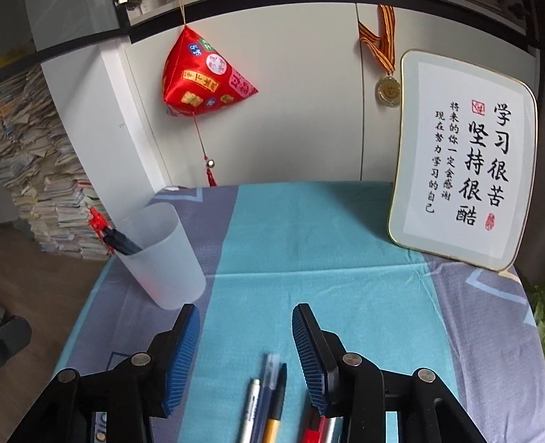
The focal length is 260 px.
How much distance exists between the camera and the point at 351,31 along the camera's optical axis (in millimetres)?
403

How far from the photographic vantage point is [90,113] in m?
0.50

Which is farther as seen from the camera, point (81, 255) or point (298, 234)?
point (81, 255)

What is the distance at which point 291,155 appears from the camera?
615 millimetres

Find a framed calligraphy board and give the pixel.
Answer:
[463,157]

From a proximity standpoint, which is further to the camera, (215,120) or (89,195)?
(89,195)

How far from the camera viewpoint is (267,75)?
0.49m

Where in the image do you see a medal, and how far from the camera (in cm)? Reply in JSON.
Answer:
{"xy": [388, 90], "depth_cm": 46.2}

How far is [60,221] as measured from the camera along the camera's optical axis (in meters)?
0.95

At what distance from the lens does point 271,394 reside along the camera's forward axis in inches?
7.16

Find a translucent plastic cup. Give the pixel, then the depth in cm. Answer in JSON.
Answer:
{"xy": [164, 259], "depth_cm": 21.6}

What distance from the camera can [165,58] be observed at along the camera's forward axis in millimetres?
469

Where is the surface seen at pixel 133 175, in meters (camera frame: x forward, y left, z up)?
(0.626, 0.371, 0.131)

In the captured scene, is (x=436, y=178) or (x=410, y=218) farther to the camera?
(x=410, y=218)

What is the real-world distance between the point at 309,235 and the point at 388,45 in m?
0.43

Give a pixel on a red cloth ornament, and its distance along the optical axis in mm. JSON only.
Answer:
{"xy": [202, 81], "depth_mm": 400}

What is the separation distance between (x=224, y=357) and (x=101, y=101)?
0.62 metres

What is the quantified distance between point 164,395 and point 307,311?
71mm

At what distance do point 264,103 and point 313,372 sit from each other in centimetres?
55.4

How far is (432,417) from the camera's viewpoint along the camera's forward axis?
4.6 cm

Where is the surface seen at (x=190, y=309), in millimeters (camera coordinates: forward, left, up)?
(109, 37, -40)
